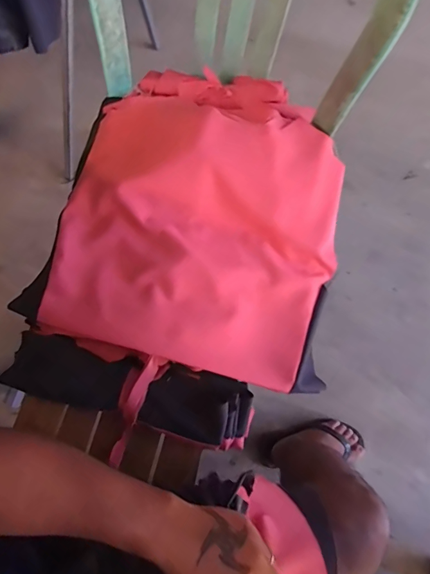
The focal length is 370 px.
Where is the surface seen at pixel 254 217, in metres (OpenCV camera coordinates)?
(0.058, -0.105, 0.558)

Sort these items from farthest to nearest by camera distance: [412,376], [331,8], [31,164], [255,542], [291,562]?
1. [331,8]
2. [31,164]
3. [412,376]
4. [291,562]
5. [255,542]

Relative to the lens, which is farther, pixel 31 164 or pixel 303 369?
pixel 31 164

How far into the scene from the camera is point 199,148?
53.4 cm

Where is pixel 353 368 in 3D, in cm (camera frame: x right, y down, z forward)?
(37.6, 21.9, 105.3)

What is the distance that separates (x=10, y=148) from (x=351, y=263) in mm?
1128

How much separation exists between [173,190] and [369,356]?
785 millimetres

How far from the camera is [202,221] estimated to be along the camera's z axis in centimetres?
55.2

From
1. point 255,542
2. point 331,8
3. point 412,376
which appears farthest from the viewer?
point 331,8

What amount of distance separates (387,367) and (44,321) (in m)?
0.907

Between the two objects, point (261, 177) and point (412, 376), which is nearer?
point (261, 177)

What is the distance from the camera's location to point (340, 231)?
3.978ft

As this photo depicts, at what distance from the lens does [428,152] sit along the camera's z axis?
129.0 centimetres

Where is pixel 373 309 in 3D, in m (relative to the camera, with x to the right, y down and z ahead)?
(0.447, 0.062, 1.083)

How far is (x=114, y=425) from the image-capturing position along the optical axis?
0.576 metres

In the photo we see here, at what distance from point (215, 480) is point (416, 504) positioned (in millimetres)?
779

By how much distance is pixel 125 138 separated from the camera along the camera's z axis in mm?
563

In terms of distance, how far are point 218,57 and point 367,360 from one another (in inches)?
33.43

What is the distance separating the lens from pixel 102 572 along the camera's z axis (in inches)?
14.89

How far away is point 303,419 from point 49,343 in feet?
2.248

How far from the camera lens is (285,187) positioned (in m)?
0.552

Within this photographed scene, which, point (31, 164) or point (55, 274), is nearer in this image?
point (55, 274)

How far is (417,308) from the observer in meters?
1.084
